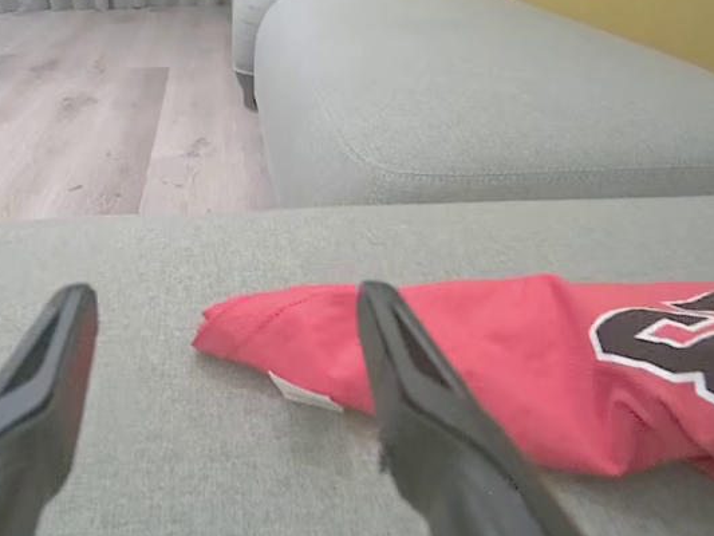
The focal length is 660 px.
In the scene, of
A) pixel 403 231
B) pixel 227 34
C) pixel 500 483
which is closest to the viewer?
pixel 500 483

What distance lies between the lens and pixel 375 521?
22.7 centimetres

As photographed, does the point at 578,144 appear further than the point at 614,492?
Yes

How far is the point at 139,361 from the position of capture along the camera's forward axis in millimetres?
285

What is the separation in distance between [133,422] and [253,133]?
4.872 ft

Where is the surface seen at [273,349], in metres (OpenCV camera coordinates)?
(-0.034, 0.033, 0.266)

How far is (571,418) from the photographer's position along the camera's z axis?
0.245m

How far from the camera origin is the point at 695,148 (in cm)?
68.8

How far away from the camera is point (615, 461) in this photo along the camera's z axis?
238 millimetres

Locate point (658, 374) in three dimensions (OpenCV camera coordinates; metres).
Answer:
(0.094, 0.034, 0.229)

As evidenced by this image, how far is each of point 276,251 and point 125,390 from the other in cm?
14.5

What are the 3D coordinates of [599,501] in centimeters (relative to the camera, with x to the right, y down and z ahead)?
(8.1, 8.0, 24.3)

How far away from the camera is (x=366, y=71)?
849 mm

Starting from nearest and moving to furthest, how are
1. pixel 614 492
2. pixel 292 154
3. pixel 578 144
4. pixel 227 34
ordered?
pixel 614 492
pixel 578 144
pixel 292 154
pixel 227 34

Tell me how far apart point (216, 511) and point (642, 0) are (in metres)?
1.206

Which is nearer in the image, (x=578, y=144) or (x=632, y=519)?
(x=632, y=519)

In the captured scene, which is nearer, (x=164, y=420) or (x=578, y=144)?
(x=164, y=420)

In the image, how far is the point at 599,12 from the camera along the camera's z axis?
129.3cm

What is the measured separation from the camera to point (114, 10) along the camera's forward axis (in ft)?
10.766

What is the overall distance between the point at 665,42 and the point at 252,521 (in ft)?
3.711

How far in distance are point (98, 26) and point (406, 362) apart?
3250 millimetres

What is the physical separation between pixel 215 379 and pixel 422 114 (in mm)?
489

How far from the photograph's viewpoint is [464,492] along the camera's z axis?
75 millimetres
